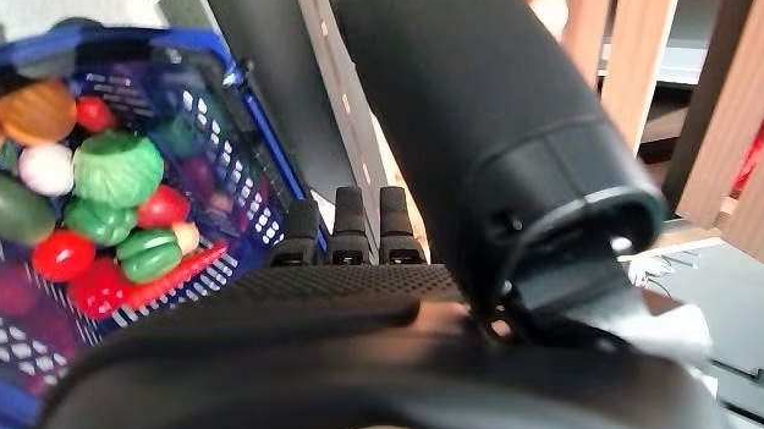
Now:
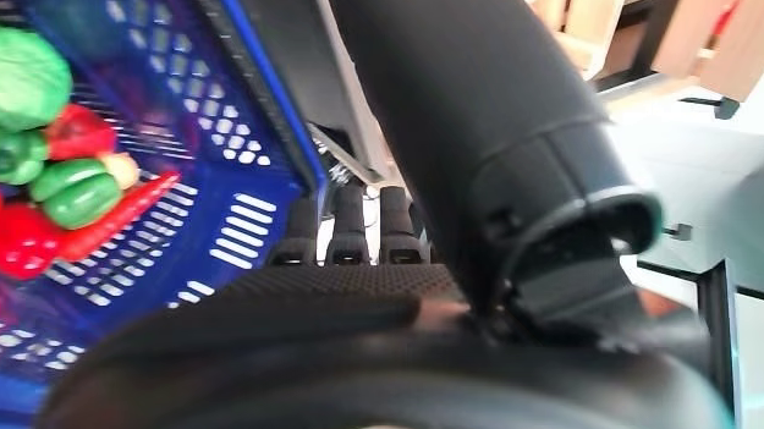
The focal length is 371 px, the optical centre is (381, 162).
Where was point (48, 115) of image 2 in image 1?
[141, 199]
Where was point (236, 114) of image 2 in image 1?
[270, 213]
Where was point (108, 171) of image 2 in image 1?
[175, 240]
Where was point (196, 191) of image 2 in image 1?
[236, 263]
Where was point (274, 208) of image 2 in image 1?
hidden
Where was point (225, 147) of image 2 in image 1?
[263, 234]
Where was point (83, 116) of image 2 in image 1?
[167, 196]
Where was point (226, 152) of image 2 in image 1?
[264, 238]
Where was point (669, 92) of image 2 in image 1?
[694, 239]
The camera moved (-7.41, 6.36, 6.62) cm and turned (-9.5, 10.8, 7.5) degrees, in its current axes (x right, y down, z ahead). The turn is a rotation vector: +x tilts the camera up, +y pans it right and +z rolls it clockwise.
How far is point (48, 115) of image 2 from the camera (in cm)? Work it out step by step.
Same point in image 1: (141, 199)
Lens distortion: small
With the camera's turn undone = (141, 199) rotated by (9.5, -10.8, -7.5) degrees = (34, 179)
Shift in y = 179 - 115 = 64 px
Pixels from centre = 179 - 162 = 17 px
Depth = (focal length * move down - pixels from centre * move ahead) / shift = (371 * 6.36 - 17 * 6.62) / 64 = (2359.56 - 112.54) / 64 = 2247.02 / 64 = 35.1 cm
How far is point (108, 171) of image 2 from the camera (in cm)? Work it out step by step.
Same point in image 1: (175, 240)
Lens distortion: small
With the camera's turn undone = (175, 240) rotated by (9.5, -10.8, -7.5) degrees = (90, 217)
Shift in y = 217 - 171 = 46 px
Pixels from centre = 217 - 162 = 55 px
Depth = (focal length * move down - pixels from centre * move ahead) / shift = (371 * 6.36 - 55 * 6.62) / 46 = (2359.56 - 364.1) / 46 = 1995.46 / 46 = 43.4 cm
